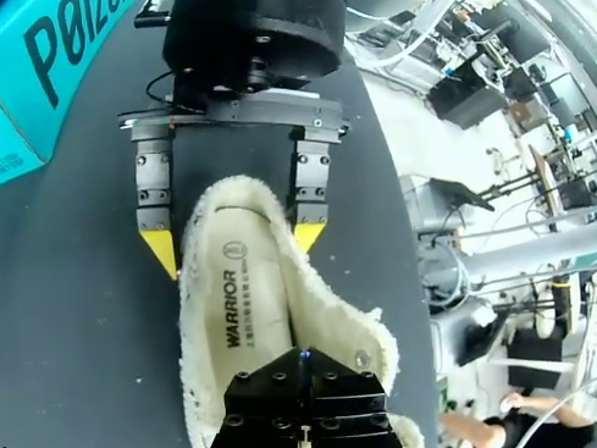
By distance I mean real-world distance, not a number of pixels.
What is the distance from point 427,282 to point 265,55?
104.8 centimetres

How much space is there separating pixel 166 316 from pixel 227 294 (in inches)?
2.15

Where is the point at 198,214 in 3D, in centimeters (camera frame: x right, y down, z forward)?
(-6.0, -0.7, 14.8)

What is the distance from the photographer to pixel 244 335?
0.148 meters

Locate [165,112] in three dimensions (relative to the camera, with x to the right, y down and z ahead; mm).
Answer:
(-72, -63, 118)

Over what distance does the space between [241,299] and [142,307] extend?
0.078 metres

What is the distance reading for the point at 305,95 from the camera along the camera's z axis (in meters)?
0.131

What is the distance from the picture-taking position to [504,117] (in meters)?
2.388

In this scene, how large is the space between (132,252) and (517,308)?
1296mm

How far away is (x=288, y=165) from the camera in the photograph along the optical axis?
236mm

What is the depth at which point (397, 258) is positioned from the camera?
25.5 cm

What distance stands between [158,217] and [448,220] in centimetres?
107.7

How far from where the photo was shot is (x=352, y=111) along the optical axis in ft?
0.983

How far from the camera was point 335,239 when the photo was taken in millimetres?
231

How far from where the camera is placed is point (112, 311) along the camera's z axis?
14.5 centimetres

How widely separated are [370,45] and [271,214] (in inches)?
80.56

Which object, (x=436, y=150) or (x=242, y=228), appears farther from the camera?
(x=436, y=150)

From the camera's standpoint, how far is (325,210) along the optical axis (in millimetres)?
160

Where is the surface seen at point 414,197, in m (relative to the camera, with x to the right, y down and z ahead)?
(0.440, -0.112, 0.915)

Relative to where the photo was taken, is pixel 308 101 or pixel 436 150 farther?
pixel 436 150

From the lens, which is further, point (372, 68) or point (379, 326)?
point (372, 68)

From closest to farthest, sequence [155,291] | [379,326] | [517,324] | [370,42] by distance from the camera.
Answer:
[379,326] < [155,291] < [517,324] < [370,42]

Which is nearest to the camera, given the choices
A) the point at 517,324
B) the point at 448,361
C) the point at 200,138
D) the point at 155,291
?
the point at 155,291
